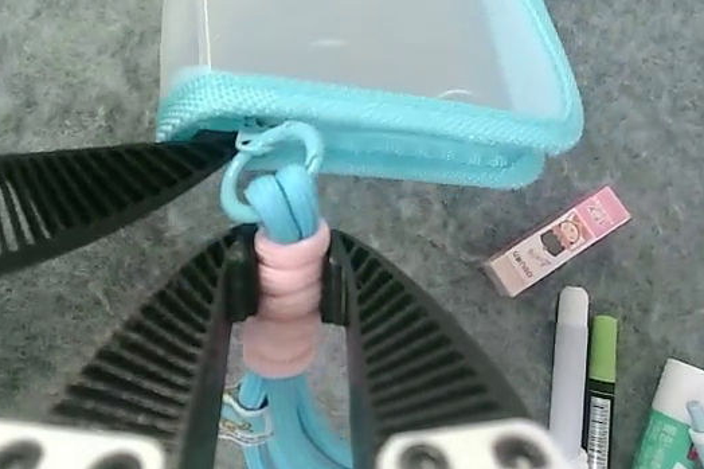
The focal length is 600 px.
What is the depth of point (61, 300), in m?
0.236
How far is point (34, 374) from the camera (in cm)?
23.1
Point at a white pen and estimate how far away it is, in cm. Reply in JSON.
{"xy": [570, 367], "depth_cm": 24.1}
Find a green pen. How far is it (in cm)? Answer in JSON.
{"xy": [601, 367], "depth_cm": 24.5}
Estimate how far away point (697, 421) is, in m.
0.228
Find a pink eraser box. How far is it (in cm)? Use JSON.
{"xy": [556, 241], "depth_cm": 24.2}
